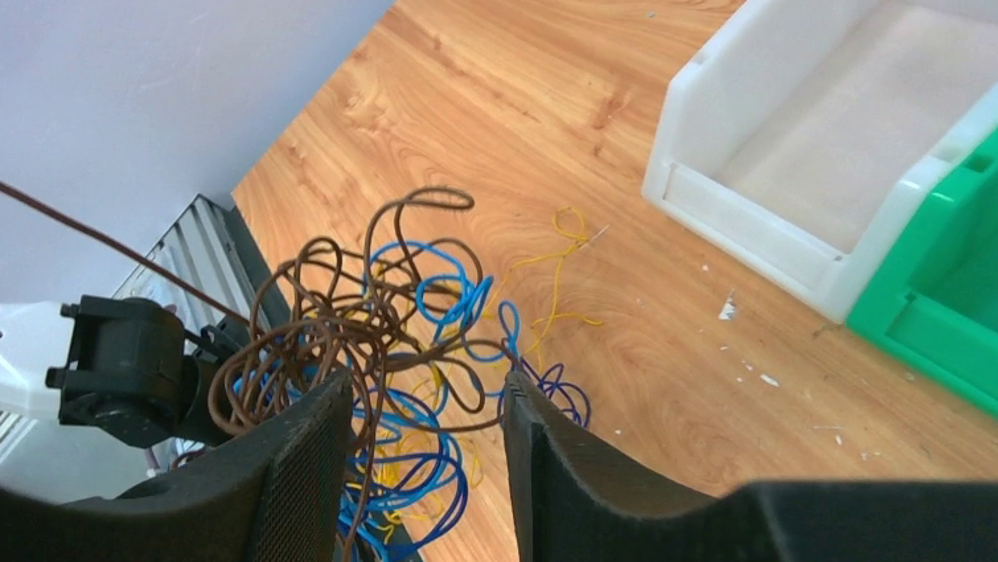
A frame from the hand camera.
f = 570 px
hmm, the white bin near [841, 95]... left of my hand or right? Right
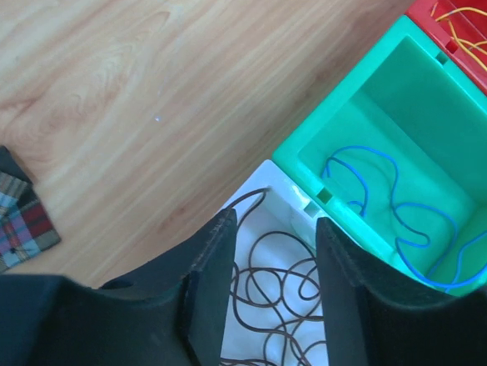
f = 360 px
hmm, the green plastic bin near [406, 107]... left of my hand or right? Right
